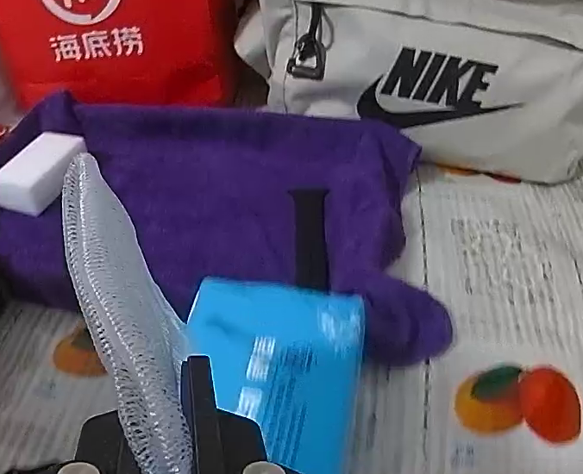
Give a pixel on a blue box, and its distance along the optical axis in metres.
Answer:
[277,383], 0.228 metres

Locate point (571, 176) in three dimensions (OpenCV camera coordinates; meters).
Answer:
(0.262, -0.054, 0.440)

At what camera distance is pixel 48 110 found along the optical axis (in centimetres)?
46.3

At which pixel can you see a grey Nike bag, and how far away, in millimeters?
(436, 55), 394 millimeters

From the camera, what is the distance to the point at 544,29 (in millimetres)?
380

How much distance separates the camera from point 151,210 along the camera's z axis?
40.5cm

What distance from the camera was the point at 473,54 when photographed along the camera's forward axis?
390mm

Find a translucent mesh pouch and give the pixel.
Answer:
[109, 271]

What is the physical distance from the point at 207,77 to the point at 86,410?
0.322m

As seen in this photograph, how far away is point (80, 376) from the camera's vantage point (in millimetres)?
295

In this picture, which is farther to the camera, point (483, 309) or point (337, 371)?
point (483, 309)

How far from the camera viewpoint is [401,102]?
0.414 metres

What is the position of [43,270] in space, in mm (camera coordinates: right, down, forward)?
(-157, 22, 312)

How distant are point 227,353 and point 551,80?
34.0cm

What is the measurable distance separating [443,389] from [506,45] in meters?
0.271

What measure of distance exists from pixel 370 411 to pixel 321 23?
0.984 feet

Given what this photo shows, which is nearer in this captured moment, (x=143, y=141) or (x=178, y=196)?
(x=178, y=196)

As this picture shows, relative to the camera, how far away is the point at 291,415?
216mm

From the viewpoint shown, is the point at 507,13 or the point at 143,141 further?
the point at 143,141

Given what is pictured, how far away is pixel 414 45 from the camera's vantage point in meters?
0.395
